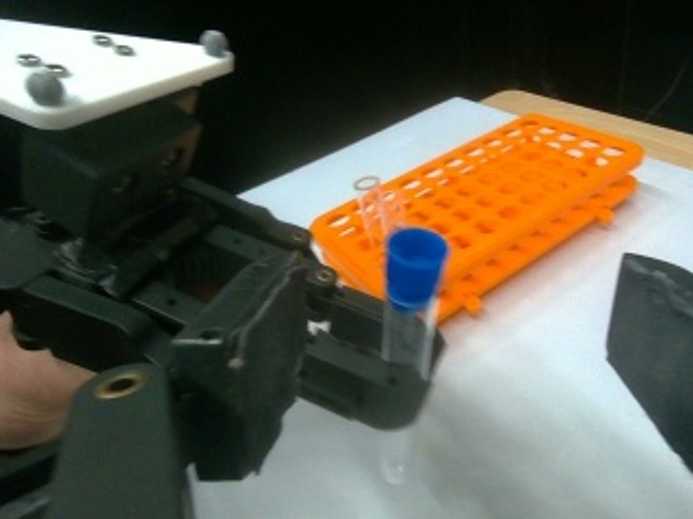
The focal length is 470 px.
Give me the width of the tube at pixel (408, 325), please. 1.3cm
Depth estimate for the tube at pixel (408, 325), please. 12.9cm
